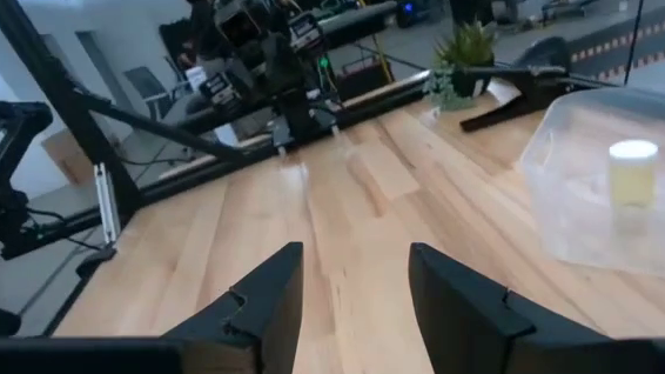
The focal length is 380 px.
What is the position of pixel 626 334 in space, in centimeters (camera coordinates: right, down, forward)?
(17.0, 8.5, 21.9)

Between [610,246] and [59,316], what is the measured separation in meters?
0.598

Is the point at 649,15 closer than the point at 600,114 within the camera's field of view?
No

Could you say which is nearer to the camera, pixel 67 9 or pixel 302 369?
pixel 302 369

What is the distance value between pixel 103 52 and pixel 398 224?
15.069ft

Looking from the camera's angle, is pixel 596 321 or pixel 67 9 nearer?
pixel 596 321

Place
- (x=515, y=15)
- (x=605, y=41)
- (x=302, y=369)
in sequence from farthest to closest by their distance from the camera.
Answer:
(x=515, y=15)
(x=605, y=41)
(x=302, y=369)

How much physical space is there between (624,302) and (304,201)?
361mm

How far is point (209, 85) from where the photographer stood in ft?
1.700

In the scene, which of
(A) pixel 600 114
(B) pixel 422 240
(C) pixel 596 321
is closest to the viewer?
(C) pixel 596 321

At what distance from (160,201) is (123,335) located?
0.380m

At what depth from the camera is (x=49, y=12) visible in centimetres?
368.9

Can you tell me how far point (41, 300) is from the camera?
531 millimetres

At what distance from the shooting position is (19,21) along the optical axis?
0.561m

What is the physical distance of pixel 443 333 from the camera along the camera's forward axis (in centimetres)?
8.4

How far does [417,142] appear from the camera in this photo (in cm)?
56.0

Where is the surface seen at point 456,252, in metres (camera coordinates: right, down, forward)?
(0.107, 0.056, 0.329)

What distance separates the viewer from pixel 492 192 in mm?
392

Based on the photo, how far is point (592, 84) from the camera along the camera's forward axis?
494 mm

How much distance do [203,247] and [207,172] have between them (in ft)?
0.822

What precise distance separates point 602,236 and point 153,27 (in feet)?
15.244

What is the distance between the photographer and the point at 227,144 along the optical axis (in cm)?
74.6

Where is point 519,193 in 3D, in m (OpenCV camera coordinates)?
(0.184, 0.006, 0.375)
